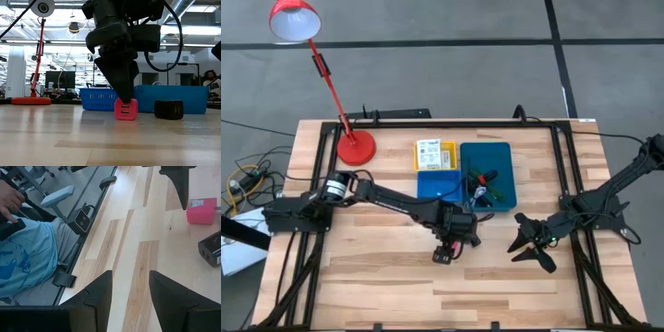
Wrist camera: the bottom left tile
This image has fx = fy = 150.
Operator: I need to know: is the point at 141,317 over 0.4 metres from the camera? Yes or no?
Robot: no
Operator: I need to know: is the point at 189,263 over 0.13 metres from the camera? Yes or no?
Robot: yes
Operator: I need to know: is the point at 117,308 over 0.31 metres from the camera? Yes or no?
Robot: no
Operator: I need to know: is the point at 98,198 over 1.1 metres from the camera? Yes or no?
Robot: no
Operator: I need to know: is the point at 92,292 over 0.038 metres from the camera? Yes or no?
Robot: yes
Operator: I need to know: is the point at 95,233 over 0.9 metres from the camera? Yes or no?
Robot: no
